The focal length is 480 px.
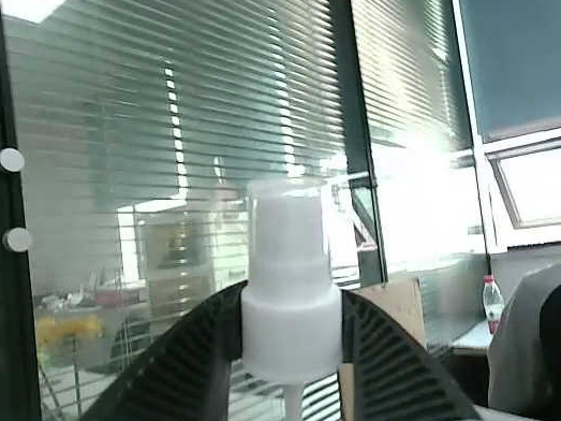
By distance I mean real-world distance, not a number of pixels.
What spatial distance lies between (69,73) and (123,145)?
12.5 centimetres

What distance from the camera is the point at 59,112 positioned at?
716mm

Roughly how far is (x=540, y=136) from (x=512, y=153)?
4.93 inches

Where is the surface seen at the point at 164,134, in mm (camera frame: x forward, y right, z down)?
(852, -198, -129)

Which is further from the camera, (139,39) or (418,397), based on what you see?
(139,39)

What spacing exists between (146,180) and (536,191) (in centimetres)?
178.4

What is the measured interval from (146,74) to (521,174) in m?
1.754

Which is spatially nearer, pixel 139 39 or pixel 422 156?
pixel 139 39

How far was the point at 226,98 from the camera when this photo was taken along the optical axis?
98.4 centimetres

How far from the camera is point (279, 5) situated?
1165mm

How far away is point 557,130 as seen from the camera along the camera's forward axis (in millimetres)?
1954

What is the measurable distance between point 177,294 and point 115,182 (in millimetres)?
209

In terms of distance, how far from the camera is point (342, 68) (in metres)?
1.333

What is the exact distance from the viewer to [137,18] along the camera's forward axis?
33.89 inches

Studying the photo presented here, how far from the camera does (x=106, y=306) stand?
734 millimetres

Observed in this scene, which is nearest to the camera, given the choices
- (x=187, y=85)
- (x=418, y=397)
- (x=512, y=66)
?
(x=418, y=397)

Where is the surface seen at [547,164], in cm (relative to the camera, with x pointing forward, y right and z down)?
(199.7, 113.1, -19.4)

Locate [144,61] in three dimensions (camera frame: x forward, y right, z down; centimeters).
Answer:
(84.9, -23.0, -25.1)

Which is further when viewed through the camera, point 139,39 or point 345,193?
point 345,193

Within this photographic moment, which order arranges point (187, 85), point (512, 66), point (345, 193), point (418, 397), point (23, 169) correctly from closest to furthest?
point (418, 397) < point (23, 169) < point (187, 85) < point (345, 193) < point (512, 66)

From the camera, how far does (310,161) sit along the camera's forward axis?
1148mm

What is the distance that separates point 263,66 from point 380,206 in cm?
53.4

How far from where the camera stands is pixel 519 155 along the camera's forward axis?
6.741ft
